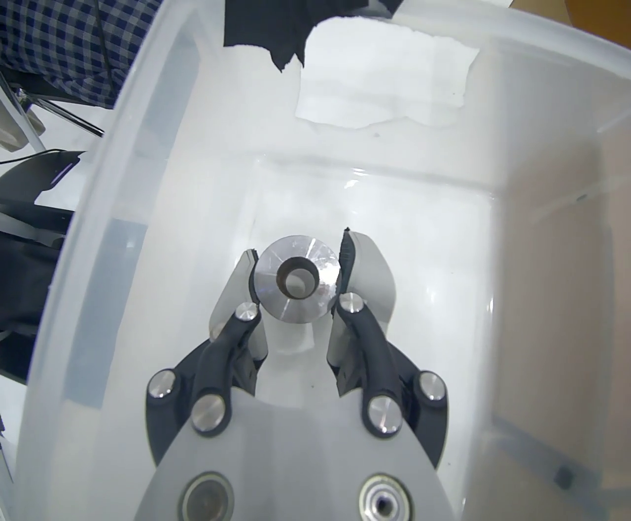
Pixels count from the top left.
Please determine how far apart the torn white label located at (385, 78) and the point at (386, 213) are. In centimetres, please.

8.1 cm

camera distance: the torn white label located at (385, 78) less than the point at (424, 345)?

yes

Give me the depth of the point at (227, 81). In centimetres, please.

10.9 cm

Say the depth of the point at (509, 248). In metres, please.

0.143 m

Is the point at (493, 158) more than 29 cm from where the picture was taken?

no

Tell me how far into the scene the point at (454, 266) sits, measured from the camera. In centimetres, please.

15.0 cm

